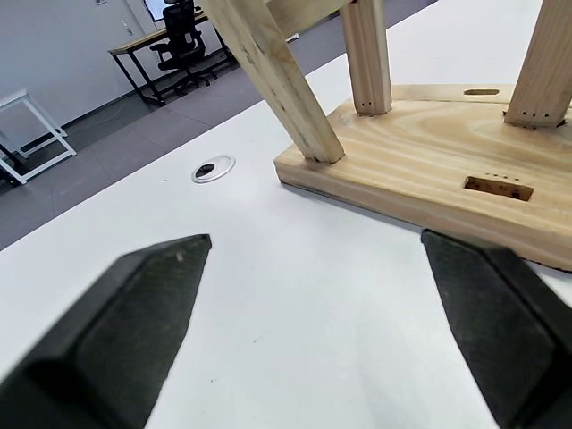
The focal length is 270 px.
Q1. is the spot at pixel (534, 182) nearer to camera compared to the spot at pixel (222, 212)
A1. yes

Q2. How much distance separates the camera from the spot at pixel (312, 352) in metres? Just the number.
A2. 0.159

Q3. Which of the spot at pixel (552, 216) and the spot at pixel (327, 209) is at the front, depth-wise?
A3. spot at pixel (552, 216)

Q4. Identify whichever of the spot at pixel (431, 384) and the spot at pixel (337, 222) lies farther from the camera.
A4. spot at pixel (337, 222)

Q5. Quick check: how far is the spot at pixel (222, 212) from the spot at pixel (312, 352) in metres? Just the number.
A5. 0.169

